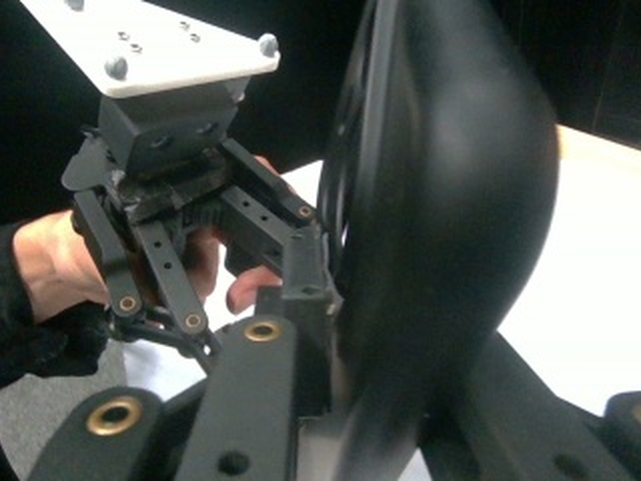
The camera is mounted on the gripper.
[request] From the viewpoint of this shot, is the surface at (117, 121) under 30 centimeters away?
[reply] yes
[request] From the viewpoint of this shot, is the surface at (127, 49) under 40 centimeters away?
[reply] yes
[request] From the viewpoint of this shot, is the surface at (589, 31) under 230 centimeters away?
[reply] yes
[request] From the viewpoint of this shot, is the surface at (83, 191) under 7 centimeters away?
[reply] no
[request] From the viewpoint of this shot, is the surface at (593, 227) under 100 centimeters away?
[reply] yes
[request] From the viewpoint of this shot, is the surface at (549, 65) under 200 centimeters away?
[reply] yes
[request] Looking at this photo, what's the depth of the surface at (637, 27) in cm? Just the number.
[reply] 122.6
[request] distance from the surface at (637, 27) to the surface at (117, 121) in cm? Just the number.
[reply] 152.0
